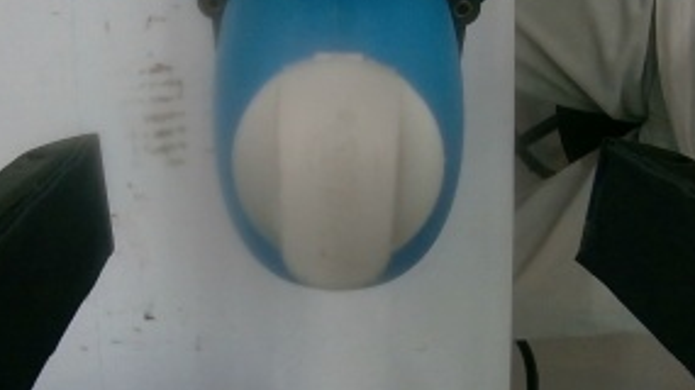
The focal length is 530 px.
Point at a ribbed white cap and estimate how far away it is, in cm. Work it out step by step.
Location: (340, 169)
Opposite edges: (260, 90), (406, 237)
Size in the image = √((406 - 260)² + (237 - 90)²) = 207 px
Actual size ≈ 3.2 cm
Depth = focal length × actual size / size in the image = 530 × 3.2 / 207 = 8.2 cm
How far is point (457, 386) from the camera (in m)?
0.37
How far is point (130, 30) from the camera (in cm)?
36.7
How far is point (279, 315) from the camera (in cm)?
37.6
